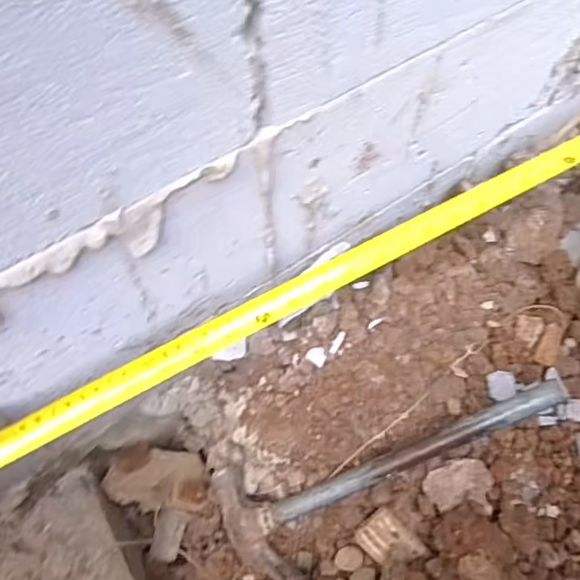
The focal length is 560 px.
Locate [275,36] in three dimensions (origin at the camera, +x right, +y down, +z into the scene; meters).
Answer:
(-0.007, -0.123, 0.263)

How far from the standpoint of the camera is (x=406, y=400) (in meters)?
0.529

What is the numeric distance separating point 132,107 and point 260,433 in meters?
0.377

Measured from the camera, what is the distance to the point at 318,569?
0.536 m

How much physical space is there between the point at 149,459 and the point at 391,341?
28.8 centimetres

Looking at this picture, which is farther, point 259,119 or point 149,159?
point 259,119

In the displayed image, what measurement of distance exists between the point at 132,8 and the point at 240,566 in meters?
0.528

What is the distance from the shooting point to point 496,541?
49.7 centimetres

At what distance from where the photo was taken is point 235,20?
9.41 inches

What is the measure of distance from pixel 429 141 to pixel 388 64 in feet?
0.484

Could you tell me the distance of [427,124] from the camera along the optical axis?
17.44 inches

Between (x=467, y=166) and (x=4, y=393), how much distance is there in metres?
0.477

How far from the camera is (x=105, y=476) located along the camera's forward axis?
24.01 inches

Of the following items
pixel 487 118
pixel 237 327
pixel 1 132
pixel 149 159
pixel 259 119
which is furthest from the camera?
pixel 487 118

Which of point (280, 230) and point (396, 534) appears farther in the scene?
point (396, 534)

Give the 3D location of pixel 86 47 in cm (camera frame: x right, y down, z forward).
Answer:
(-7.7, -9.2, 20.8)

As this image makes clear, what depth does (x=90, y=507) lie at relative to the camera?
55.3 centimetres

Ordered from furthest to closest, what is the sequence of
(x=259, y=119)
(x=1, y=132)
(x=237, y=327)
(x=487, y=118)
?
(x=487, y=118), (x=237, y=327), (x=259, y=119), (x=1, y=132)

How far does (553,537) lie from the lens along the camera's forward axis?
0.506 meters

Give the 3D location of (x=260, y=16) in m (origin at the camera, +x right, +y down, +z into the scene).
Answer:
(-0.014, -0.126, 0.248)

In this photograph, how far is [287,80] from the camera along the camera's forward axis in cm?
29.5

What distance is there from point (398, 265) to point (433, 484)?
8.10 inches

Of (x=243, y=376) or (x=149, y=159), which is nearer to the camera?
(x=149, y=159)
